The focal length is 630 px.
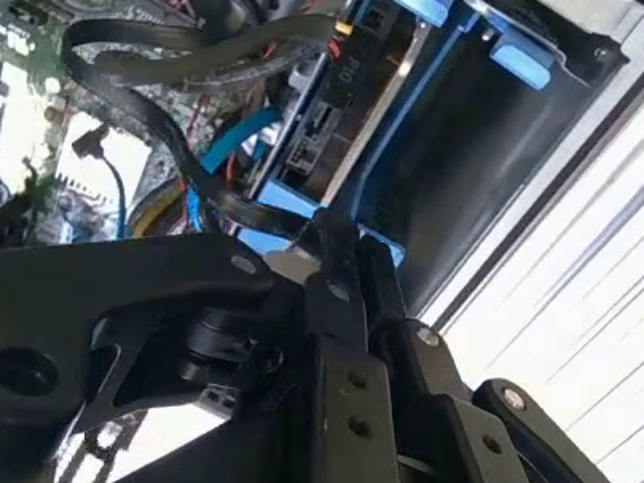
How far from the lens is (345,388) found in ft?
0.29

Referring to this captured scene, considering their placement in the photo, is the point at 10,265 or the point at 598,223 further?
the point at 598,223

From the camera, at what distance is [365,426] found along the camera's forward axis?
0.278 feet

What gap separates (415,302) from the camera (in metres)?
0.22

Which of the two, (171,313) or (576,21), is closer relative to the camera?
(171,313)

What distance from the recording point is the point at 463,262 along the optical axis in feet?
0.64

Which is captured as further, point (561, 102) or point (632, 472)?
point (632, 472)

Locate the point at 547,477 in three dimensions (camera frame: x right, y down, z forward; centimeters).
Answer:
(3.8, 4.0, 10.4)

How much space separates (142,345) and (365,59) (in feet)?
0.36

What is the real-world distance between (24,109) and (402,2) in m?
0.26

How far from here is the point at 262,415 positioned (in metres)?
0.09

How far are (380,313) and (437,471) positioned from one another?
0.04 meters

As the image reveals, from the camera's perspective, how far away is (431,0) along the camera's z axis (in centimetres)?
16.1

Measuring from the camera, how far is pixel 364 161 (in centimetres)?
21.0

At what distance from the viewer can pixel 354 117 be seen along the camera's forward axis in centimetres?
19.0

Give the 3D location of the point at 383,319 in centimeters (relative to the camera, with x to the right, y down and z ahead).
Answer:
(1.3, 1.7, 13.2)

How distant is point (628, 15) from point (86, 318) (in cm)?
13.8

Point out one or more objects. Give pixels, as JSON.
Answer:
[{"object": "black flat disk wire", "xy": [157, 66]}]
